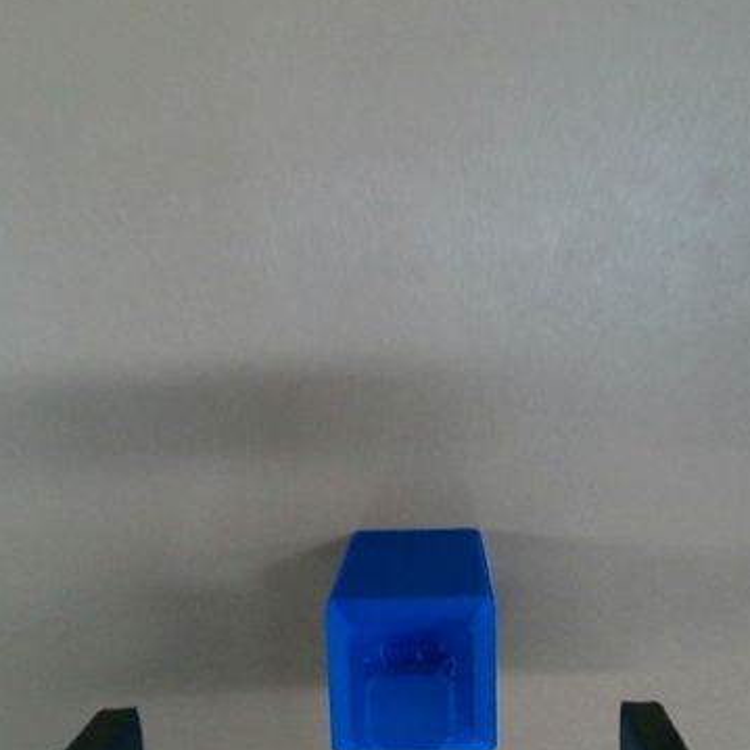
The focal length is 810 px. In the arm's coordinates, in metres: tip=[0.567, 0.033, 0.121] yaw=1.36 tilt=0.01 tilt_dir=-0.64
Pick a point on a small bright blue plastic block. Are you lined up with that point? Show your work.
Small bright blue plastic block: at (414, 600)
Where the gripper would land: (407, 577)
Offset right in the image ≈ 0.002 m
Offset up in the image ≈ -0.004 m
Image right, in the arm's axes = (cos(yaw), sin(yaw)) = (cos(1.36), sin(1.36)) = (0.209, 0.978)
Image up, in the arm's axes = (-sin(yaw), cos(yaw)) = (-0.978, 0.209)
Move = offset right · image right + offset up · image up = 0.002 · (0.209, 0.978) + (-0.004) · (-0.978, 0.209) = (0.004, 0.001) m
Goal = tip + move = (0.567, 0.033) + (0.004, 0.001) = (0.571, 0.034) m
Distance to move = √(0.004² + 0.001²) = 0.004 m
Lined up (within 0.02 m)? 0.004 < 0.02, so yes
